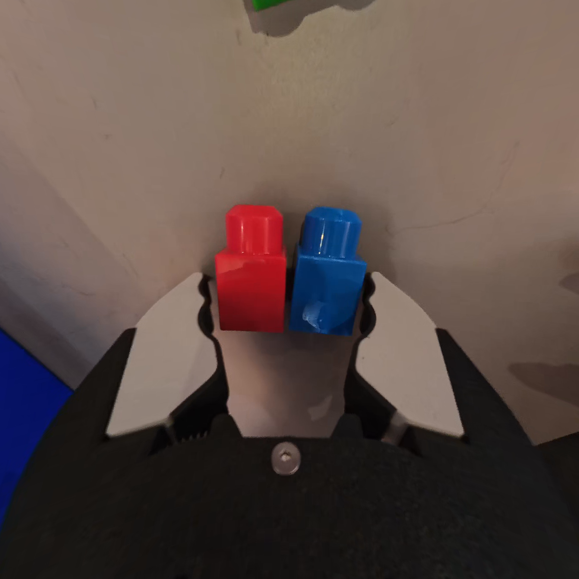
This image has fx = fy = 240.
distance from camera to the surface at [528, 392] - 0.172 m
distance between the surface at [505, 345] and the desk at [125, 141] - 0.248 m
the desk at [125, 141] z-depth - 0.116 m
